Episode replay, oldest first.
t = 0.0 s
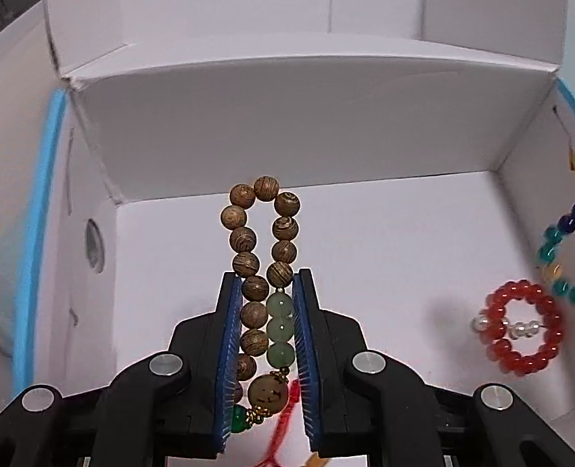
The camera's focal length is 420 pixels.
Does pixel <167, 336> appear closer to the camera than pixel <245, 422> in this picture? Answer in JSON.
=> {"answer": false}
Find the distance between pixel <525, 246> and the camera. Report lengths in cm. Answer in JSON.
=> {"answer_cm": 30.8}
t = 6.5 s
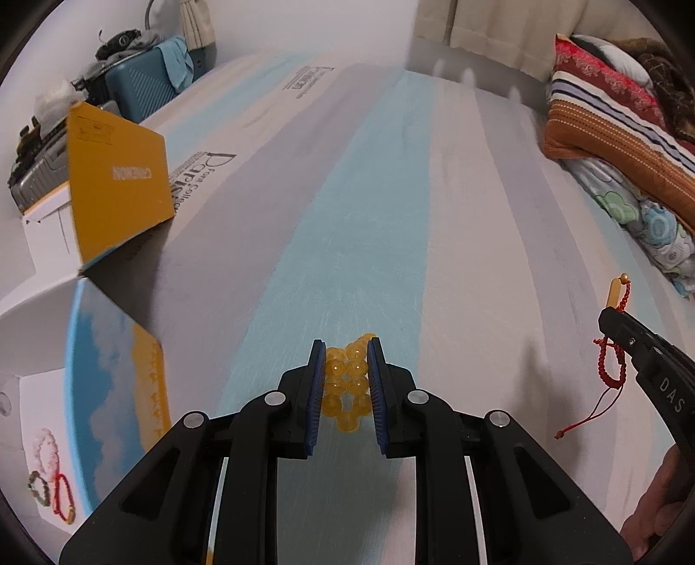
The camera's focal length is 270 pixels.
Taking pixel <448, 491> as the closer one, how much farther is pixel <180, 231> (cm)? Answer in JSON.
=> {"answer_cm": 24.7}
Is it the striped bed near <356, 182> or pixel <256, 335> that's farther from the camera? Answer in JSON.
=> {"answer": "striped bed near <356, 182>"}
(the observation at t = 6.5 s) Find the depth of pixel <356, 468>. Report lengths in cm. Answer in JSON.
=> {"answer_cm": 16.5}
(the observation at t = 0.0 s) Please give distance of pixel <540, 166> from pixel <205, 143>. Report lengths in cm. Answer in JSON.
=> {"answer_cm": 25.5}
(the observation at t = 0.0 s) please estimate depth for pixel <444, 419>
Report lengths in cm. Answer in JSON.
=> {"answer_cm": 6.9}
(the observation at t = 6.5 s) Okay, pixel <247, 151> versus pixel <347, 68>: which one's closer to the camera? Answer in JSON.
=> {"answer": "pixel <247, 151>"}
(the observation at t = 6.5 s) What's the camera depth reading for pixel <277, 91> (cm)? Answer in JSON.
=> {"answer_cm": 58.6}
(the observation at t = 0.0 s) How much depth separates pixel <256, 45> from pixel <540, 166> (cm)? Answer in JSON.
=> {"answer_cm": 6.3}
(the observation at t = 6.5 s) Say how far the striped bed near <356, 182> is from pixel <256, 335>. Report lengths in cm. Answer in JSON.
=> {"answer_cm": 25.0}
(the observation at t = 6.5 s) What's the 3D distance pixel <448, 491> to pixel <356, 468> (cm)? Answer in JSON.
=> {"answer_cm": 15.5}
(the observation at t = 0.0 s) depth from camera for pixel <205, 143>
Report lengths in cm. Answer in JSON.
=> {"answer_cm": 25.5}
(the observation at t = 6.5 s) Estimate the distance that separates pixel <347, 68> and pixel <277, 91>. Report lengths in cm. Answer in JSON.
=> {"answer_cm": 28.3}
